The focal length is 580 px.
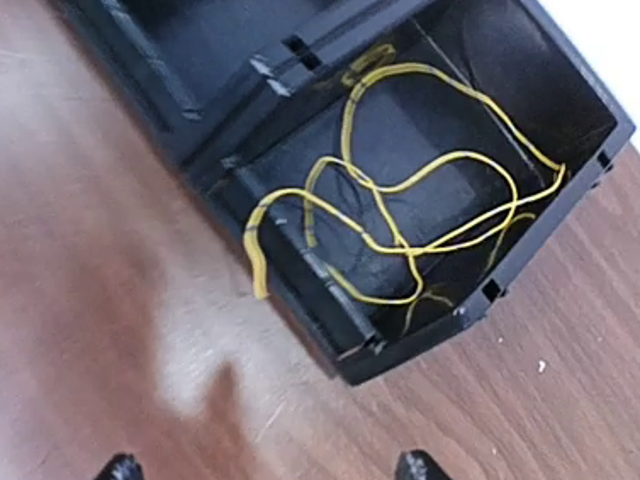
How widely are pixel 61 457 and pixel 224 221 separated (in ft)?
0.441

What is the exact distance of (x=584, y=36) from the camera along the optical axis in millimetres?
367

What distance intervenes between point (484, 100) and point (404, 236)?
97 millimetres

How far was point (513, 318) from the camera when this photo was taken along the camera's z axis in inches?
12.10

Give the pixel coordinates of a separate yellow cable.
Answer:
[421, 195]

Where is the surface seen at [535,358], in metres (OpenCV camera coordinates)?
(0.122, 0.068, 0.307)

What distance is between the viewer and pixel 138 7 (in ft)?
0.917

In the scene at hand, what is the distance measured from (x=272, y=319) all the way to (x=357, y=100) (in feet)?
0.405

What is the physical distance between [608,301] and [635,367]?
0.160 feet

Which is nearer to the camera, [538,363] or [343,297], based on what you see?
[343,297]

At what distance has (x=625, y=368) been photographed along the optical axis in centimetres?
32.4

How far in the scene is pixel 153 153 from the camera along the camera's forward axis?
271 millimetres

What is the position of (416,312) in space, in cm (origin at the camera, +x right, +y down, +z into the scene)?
(4.1, 3.1, 24.4)

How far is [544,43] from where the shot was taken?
25.7 cm

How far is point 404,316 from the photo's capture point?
255 mm

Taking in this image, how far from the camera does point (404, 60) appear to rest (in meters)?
0.315

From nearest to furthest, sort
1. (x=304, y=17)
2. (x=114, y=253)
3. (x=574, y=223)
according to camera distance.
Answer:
(x=114, y=253), (x=304, y=17), (x=574, y=223)

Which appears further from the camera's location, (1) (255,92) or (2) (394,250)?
(2) (394,250)
